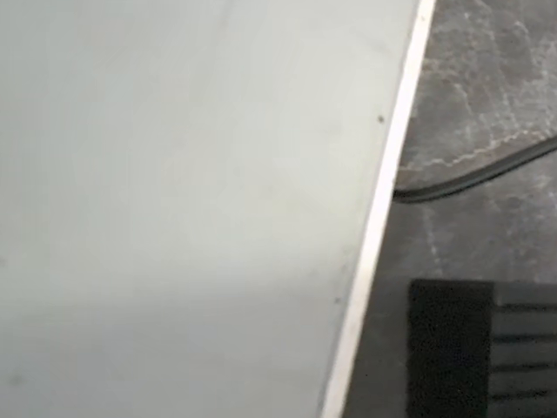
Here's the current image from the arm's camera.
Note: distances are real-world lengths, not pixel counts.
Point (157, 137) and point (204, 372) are 0.026 m apart.
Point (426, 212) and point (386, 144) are 0.029 m apart.
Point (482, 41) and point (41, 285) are 0.085 m apart.
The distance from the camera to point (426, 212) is 0.109 m.
